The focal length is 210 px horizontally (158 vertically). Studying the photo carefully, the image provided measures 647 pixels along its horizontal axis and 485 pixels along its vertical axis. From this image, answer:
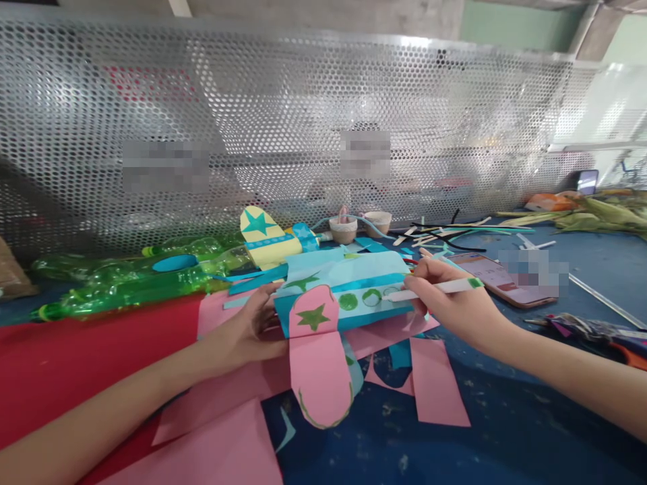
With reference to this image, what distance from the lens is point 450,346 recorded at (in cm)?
22.3

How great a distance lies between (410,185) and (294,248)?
1.788ft

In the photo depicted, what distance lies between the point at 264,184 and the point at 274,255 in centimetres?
85.1

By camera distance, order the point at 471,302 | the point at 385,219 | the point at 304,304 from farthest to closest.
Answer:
1. the point at 385,219
2. the point at 304,304
3. the point at 471,302

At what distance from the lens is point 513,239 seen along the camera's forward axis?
1.523 ft

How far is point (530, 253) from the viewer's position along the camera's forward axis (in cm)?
34.2

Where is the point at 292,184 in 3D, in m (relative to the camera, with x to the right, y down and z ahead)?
(-0.146, -0.378, 1.074)

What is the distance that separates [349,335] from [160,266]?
340mm

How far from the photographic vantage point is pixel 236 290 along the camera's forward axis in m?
0.378

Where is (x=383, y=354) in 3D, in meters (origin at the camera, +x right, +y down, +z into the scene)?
(0.067, 0.165, 0.228)

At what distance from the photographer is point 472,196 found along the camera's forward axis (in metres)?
0.623

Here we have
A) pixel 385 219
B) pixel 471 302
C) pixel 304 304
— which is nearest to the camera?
pixel 471 302

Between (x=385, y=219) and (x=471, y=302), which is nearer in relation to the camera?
(x=471, y=302)

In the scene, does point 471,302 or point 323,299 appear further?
point 323,299

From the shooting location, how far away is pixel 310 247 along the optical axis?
465 mm

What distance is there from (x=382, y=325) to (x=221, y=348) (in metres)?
0.178

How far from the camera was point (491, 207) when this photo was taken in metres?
0.629

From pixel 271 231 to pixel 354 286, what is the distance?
10.83 inches

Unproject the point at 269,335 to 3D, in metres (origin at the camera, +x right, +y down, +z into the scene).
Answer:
(-0.066, 0.154, 0.276)

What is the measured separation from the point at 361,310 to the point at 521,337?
0.142m

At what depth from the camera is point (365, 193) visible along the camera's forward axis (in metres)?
0.822

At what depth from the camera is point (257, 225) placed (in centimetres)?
48.2
